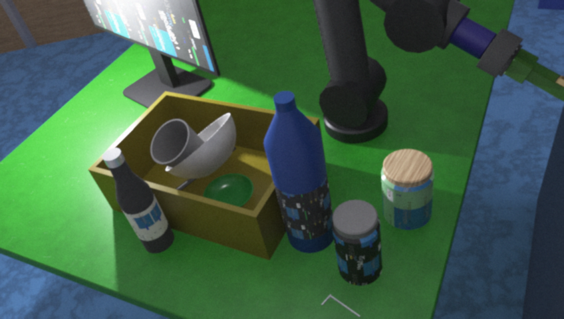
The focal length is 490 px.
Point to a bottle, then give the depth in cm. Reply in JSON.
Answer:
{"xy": [139, 205], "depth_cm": 84.2}

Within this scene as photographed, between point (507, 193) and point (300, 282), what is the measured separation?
1.443m

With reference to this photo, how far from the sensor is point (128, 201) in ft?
2.733

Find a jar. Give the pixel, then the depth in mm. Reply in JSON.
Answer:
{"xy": [357, 242], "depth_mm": 724}

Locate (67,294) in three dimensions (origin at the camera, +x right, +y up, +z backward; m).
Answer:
(-0.864, -0.545, -1.980)

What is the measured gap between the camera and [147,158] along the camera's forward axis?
1088mm

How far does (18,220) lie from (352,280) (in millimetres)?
735

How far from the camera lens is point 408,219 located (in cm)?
84.6

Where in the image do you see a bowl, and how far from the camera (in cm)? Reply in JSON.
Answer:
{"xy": [209, 150], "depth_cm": 88.0}

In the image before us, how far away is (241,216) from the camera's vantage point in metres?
0.812

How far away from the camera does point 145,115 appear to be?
1056mm

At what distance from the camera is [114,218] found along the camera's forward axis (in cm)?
101.6

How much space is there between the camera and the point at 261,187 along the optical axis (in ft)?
3.297

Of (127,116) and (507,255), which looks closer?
(127,116)

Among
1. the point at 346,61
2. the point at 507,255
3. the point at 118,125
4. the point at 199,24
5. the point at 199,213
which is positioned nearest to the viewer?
the point at 199,213

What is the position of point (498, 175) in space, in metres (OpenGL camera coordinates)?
(0.904, -0.068, -2.052)

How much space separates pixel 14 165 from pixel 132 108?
31.5 cm

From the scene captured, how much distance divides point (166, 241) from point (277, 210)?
22.7cm

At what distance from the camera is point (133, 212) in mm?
849

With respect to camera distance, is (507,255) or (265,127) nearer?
(265,127)
